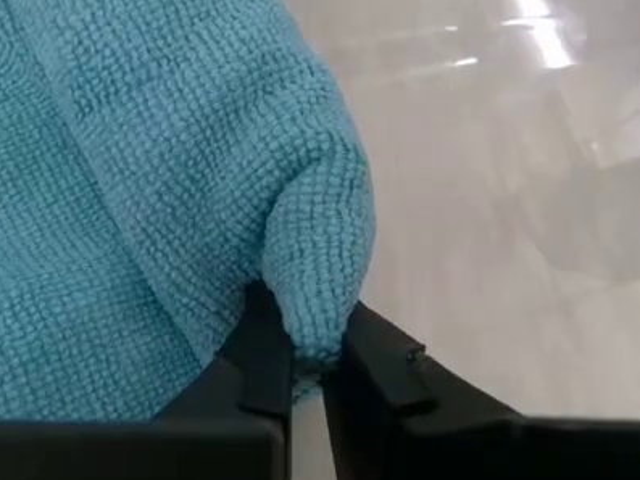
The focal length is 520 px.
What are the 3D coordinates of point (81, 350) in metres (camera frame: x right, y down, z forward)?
(-0.050, 0.023, 0.105)

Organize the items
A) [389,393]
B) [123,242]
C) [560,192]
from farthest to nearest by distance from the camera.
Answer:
[560,192]
[123,242]
[389,393]

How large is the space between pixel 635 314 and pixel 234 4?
0.133 meters

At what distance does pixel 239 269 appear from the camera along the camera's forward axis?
0.103m

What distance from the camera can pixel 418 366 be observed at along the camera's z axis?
0.074 metres

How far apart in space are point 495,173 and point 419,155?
0.023 meters

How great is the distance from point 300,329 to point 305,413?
0.140ft

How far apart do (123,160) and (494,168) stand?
102 mm

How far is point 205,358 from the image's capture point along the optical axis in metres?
0.108

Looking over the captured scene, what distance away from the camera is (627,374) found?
0.481ft

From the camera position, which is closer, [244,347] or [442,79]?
[244,347]

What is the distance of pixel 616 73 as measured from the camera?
177 millimetres

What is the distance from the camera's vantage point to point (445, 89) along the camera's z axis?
158 mm

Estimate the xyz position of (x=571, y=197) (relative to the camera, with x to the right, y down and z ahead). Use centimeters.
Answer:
(7.1, -1.2, 15.8)

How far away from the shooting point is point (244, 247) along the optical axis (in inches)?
4.02

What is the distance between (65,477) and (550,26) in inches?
7.46

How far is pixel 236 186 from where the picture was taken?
10.2 centimetres

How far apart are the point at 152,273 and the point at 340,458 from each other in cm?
5.3

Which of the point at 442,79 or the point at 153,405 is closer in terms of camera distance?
the point at 153,405

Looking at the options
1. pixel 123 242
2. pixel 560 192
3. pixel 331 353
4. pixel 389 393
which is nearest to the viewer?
pixel 389 393

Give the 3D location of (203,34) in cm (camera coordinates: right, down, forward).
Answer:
(-2.5, -4.4, 10.8)

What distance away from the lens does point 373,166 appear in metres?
0.144
